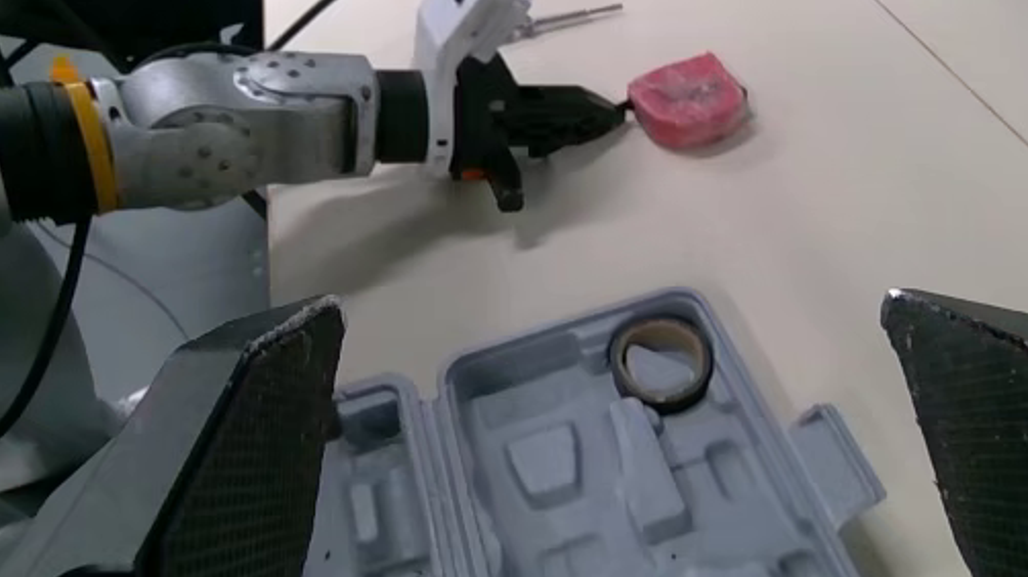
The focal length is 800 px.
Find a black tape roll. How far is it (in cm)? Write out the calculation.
Position in the image: (656, 334)
Edges: (613, 338), (707, 383)
Span in the image = √((707 − 613)² + (383 − 338)²) = 104 px
Real span ≈ 4.4 cm
Depth = focal length × real span ÷ span in the image = 800 × 4.4 ÷ 104 = 33.8 cm
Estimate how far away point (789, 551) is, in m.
0.28
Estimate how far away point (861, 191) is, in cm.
40.1
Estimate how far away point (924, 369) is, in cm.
9.3
